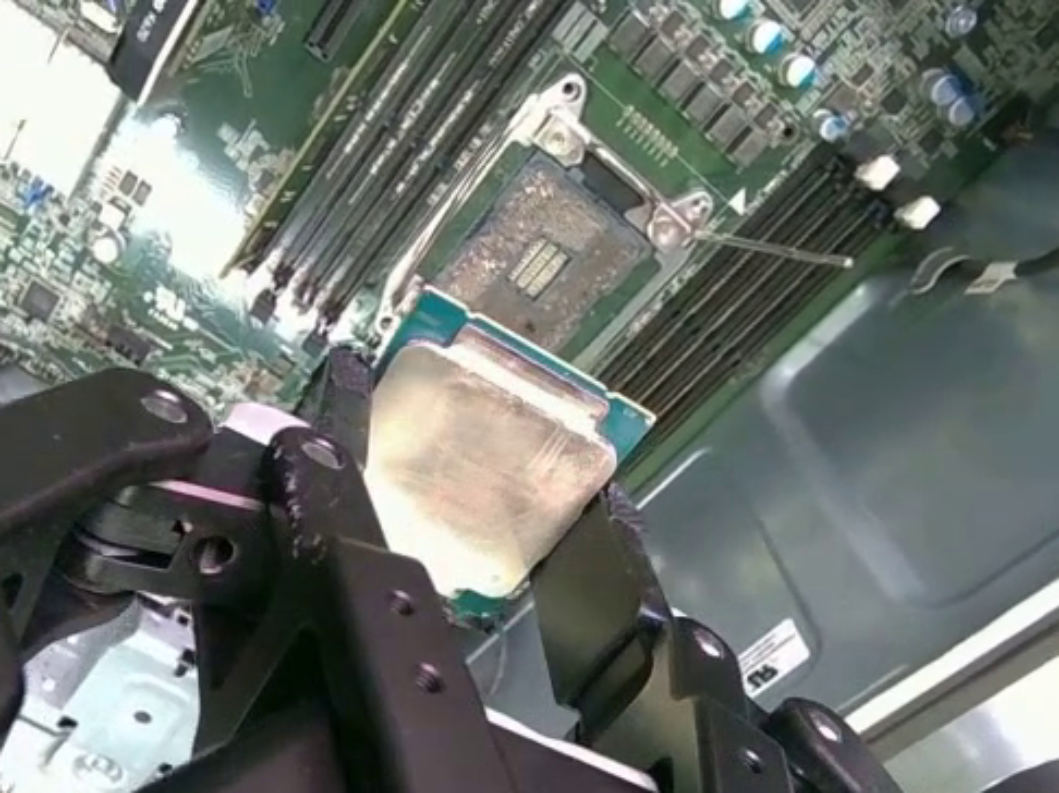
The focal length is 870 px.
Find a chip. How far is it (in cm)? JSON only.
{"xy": [491, 467], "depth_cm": 14.5}
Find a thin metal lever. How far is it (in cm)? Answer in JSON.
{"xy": [807, 255], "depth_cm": 28.5}
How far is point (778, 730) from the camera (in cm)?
11.1
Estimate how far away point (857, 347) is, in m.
0.285
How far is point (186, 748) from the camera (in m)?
0.312
